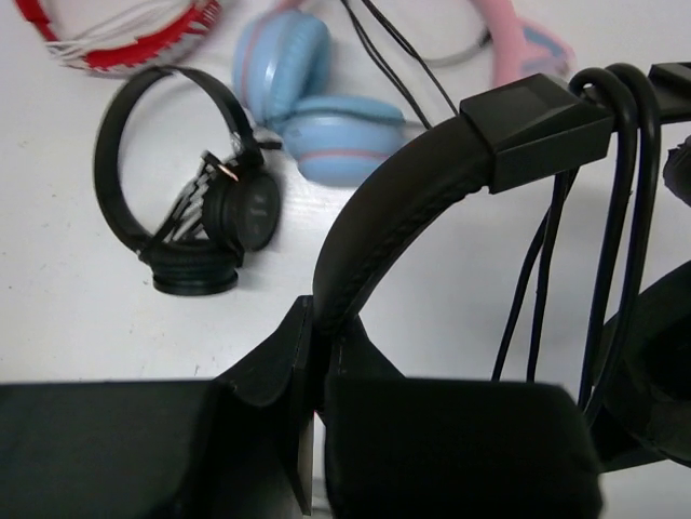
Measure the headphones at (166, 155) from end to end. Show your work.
Actual size ~ 16.4 cm
Edge pixels: (120, 91), (242, 258)
Apparent size = sqrt((242 - 120)**2 + (258 - 91)**2) = 207 px
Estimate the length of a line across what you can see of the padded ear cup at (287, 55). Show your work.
Actual size ~ 7.9 cm
Edge pixels: (240, 98), (323, 23)
Apparent size = sqrt((323 - 240)**2 + (98 - 23)**2) = 112 px
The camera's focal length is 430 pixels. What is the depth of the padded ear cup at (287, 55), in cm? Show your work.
Distance from the camera = focal length * actual size / apparent size = 430 * 7.9 / 112 = 30.3 cm
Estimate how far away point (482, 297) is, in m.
0.359
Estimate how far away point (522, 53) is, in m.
0.303
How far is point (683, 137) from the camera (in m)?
0.329
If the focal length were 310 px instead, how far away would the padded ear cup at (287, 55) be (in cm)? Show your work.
Distance from the camera = focal length * actual size / apparent size = 310 * 7.9 / 112 = 21.9 cm
